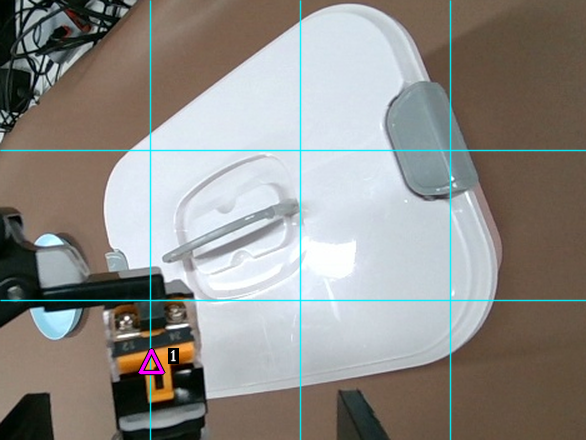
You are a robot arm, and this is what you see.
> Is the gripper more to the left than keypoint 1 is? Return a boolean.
False
